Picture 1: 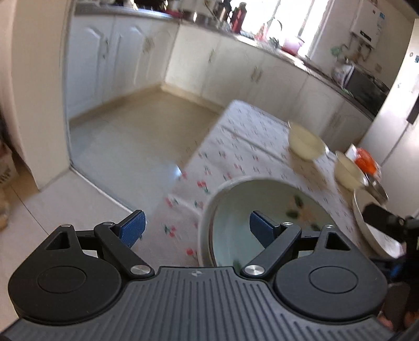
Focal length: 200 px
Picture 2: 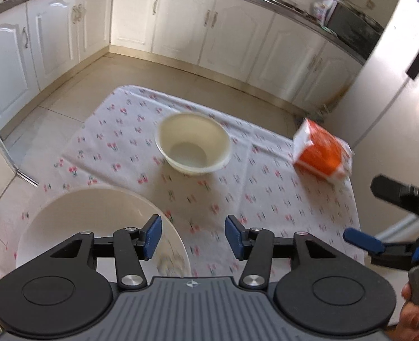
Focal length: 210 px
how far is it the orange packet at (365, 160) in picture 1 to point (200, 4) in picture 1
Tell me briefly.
About 202 centimeters.
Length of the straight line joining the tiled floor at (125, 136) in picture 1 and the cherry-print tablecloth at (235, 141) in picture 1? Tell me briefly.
Roughly 89 centimeters.
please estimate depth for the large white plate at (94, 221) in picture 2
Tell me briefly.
Close to 18 centimeters.
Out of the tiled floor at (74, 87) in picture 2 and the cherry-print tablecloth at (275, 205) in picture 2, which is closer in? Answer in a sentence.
That would be the cherry-print tablecloth.
